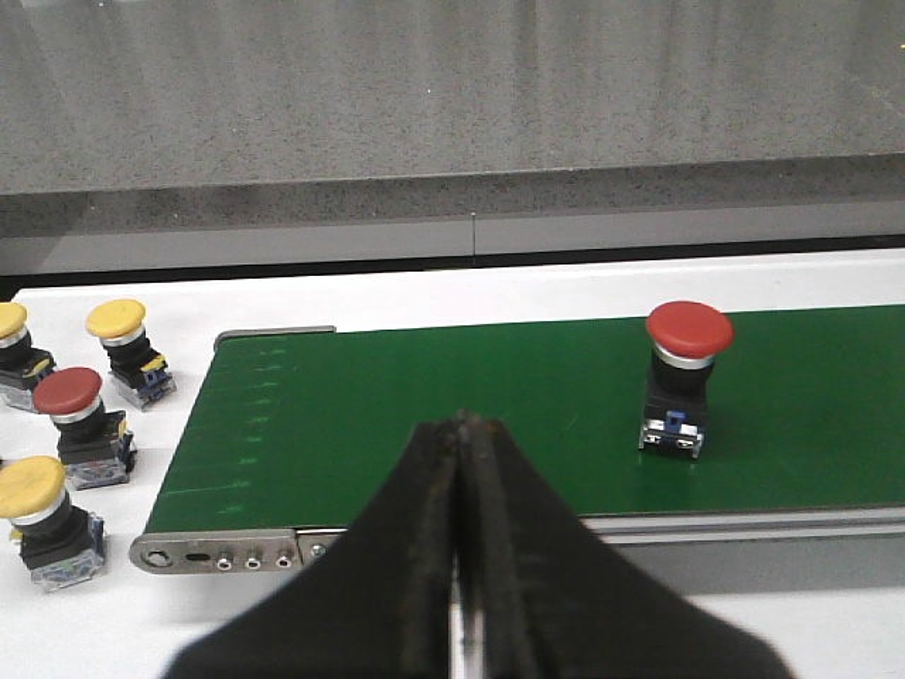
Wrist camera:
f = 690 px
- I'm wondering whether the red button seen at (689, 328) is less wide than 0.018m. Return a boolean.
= False
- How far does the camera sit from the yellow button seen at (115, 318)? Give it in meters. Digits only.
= 0.467
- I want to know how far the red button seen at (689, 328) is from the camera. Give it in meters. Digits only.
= 0.336
